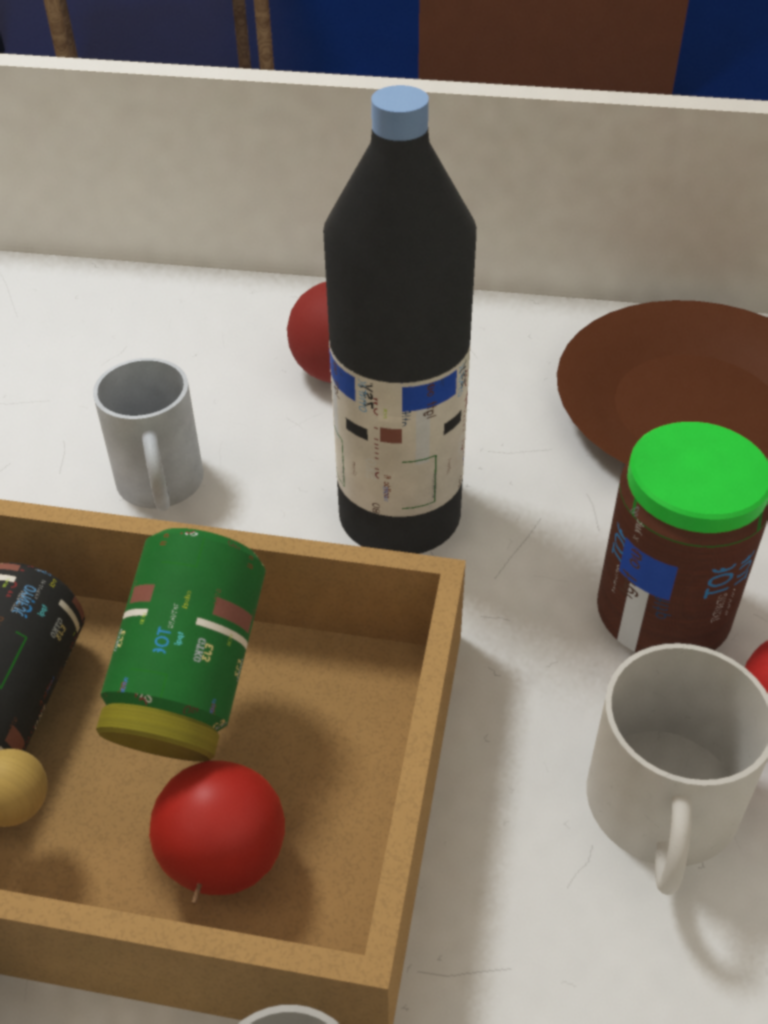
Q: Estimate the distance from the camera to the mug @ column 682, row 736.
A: Relative to the camera, the mug @ column 682, row 736 sits at a depth of 68.5 centimetres.
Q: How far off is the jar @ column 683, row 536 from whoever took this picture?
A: Along the camera's viewing axis, the jar @ column 683, row 536 is 64.4 centimetres out.
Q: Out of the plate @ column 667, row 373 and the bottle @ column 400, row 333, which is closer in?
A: Between the plate @ column 667, row 373 and the bottle @ column 400, row 333, the lens is nearest to the bottle.
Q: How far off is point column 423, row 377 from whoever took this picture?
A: The camera is separated from point column 423, row 377 by 68.0 centimetres.
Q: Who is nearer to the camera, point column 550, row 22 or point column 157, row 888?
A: In this photo, of point column 550, row 22 and point column 157, row 888, the one closer to the camera is point column 157, row 888.
